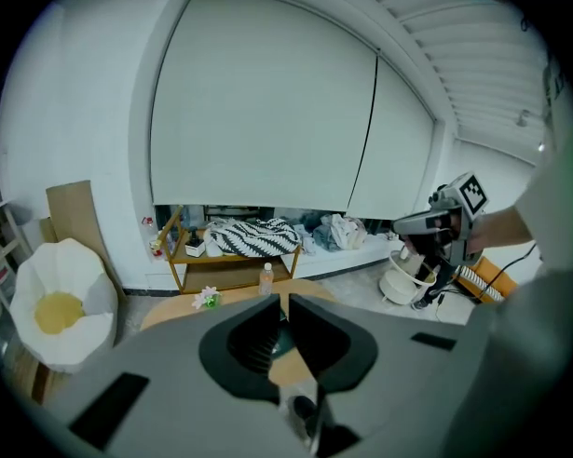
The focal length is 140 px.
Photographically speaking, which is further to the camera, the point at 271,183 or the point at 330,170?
the point at 330,170

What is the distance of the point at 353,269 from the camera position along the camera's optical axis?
1.758 metres

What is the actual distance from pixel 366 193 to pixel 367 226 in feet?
2.746

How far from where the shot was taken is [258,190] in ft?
3.379

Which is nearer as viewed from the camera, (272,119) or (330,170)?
(272,119)

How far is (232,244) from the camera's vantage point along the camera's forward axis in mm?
622

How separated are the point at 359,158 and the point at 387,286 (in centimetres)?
140.0

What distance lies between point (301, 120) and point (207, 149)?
69.6cm

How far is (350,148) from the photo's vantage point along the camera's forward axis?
3.671 feet

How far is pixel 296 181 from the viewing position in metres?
1.100

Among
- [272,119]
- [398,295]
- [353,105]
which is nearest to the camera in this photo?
[272,119]

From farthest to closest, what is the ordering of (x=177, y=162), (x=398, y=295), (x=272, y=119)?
(x=398, y=295), (x=272, y=119), (x=177, y=162)

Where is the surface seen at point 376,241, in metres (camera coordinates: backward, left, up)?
(-1.789, -1.271, -0.180)

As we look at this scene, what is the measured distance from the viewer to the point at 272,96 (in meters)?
0.739

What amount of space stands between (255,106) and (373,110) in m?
1.129

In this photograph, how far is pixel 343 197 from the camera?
1348 millimetres

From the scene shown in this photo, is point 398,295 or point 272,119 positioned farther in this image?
point 398,295

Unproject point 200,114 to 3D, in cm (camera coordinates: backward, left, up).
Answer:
(-65.4, 53.9, 72.0)

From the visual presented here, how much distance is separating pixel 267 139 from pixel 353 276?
1793mm

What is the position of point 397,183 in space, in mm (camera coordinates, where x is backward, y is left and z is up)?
(-1574, -1502, 607)

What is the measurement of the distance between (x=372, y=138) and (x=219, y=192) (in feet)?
4.922

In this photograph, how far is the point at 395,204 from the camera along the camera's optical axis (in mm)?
1753

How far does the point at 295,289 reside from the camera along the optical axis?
0.797 meters
